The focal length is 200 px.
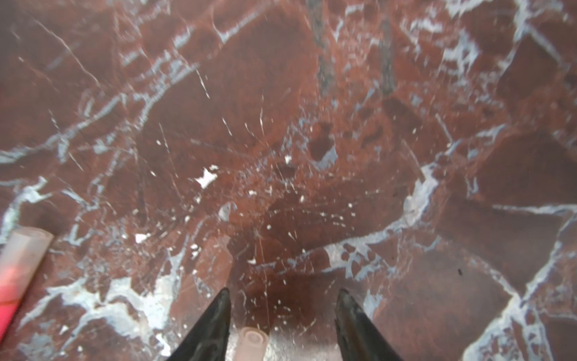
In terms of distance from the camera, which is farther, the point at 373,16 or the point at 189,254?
the point at 373,16

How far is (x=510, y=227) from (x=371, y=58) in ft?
0.435

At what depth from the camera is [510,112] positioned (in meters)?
0.134

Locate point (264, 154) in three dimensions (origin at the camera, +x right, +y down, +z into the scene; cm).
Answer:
(-1.0, -1.6, 12.8)

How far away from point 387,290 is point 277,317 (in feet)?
0.217

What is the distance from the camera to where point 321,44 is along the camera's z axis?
139mm

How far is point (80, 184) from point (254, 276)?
119mm

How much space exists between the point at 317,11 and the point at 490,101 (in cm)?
13.0

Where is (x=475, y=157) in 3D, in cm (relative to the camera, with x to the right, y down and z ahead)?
(12.5, -1.5, 13.0)

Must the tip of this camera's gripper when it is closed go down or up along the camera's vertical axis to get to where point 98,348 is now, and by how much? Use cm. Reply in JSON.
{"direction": "down", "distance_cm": 3.7}

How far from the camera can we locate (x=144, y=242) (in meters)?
0.121

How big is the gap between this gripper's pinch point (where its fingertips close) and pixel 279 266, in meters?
0.026

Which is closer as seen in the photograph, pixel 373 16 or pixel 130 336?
pixel 130 336

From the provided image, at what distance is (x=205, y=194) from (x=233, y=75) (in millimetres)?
76

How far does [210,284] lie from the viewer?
4.65 inches

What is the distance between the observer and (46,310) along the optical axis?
4.54 inches

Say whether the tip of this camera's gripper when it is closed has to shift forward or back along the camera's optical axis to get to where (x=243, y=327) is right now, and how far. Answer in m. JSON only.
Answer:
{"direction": "forward", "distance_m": 0.021}

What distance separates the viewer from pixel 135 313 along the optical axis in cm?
11.6

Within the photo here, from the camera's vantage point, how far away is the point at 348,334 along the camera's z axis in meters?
0.076

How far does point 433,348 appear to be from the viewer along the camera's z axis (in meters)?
0.116

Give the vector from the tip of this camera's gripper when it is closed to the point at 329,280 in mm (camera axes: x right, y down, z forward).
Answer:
(30, 4, 25)

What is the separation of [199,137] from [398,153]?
12.7 cm

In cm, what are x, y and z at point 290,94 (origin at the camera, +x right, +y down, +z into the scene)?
(0.6, -5.4, 13.4)

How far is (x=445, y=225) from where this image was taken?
0.124 m
